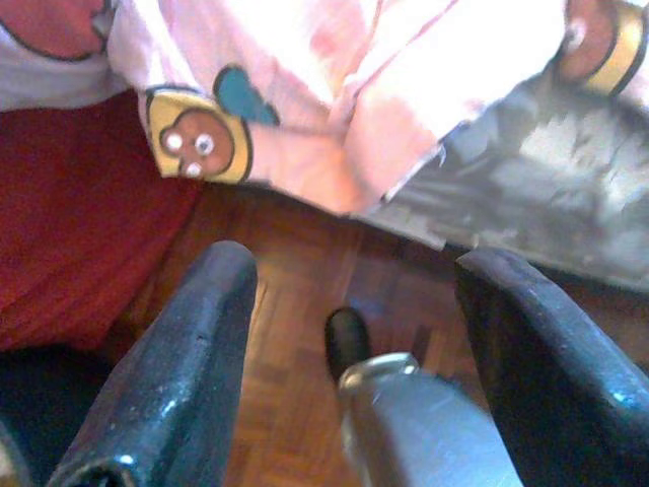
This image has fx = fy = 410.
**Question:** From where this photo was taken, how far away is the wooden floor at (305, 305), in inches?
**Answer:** Roughly 26.1 inches

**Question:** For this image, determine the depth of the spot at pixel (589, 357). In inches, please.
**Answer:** Roughly 2.3 inches

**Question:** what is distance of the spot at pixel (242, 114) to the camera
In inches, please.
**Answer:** Roughly 10.5 inches

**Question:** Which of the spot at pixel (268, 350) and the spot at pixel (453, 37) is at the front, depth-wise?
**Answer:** The spot at pixel (453, 37)

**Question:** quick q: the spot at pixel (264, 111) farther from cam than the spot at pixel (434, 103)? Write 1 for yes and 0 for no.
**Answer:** 1

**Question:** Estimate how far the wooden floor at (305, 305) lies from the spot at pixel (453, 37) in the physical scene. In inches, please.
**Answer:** Roughly 20.4 inches

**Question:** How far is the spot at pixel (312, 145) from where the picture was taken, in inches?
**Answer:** Roughly 10.4 inches

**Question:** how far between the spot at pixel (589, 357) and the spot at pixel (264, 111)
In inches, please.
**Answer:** Roughly 9.5 inches

